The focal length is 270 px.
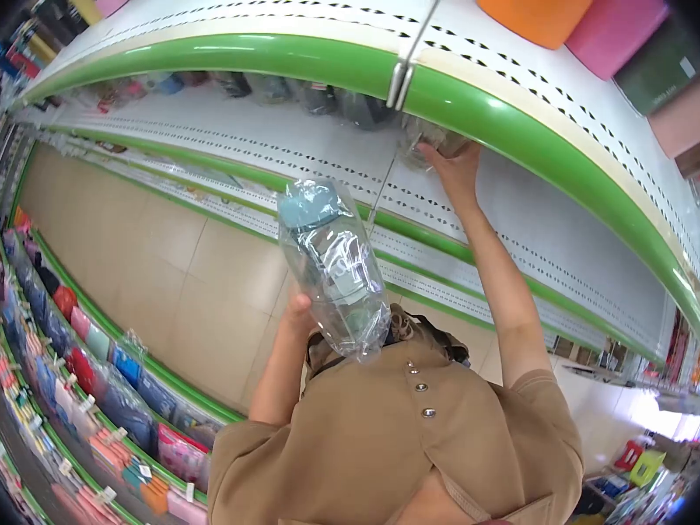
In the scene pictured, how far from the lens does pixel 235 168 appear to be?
1.496 feet

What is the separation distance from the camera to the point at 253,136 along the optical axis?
0.45m

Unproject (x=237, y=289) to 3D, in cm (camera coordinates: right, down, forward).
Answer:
(-74.1, 17.6, 165.5)

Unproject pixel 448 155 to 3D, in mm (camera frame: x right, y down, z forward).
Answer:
(140, -151, 341)

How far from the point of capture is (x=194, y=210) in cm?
132.6

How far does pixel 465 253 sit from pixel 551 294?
0.21 metres

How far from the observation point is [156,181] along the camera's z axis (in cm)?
127.1

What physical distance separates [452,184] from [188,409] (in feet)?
5.10

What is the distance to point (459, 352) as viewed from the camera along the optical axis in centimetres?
50.2

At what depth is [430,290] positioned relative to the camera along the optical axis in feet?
3.90

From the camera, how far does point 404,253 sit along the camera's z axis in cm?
82.7

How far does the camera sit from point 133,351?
3.854ft

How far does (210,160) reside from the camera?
0.47 metres

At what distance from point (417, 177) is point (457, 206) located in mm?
111

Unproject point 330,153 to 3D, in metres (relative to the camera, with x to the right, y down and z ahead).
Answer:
(-0.033, -0.194, 0.449)
